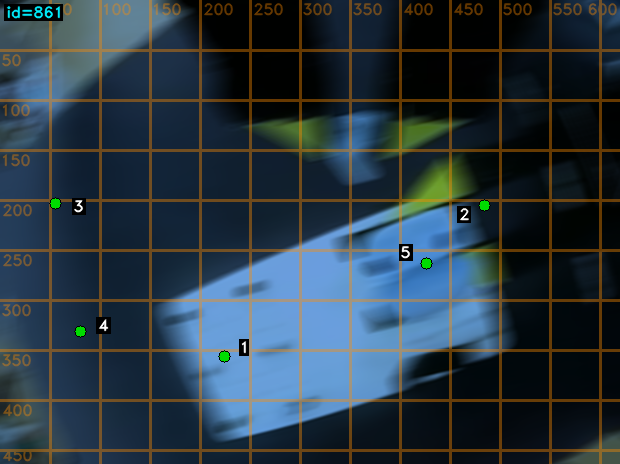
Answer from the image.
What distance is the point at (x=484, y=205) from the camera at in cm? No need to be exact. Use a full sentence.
The distance from the camera to the point at (x=484, y=205) comes out to 28 centimeters.

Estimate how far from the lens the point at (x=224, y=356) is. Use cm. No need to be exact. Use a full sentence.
From the lens, the point at (x=224, y=356) is about 32 centimeters away.

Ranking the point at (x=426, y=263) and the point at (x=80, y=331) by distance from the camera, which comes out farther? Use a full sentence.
Between the point at (x=426, y=263) and the point at (x=80, y=331), the object deeper in the scene is the point at (x=80, y=331).

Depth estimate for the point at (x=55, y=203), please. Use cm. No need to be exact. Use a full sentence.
The distance from the camera to the point at (x=55, y=203) is 37 centimeters.

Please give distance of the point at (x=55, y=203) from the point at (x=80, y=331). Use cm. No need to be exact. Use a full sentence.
The actual distance between the point at (x=55, y=203) and the point at (x=80, y=331) is close to 17 centimeters.

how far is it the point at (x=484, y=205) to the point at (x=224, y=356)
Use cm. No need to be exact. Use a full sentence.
The straight-line distance between the point at (x=484, y=205) and the point at (x=224, y=356) is 29 centimeters.

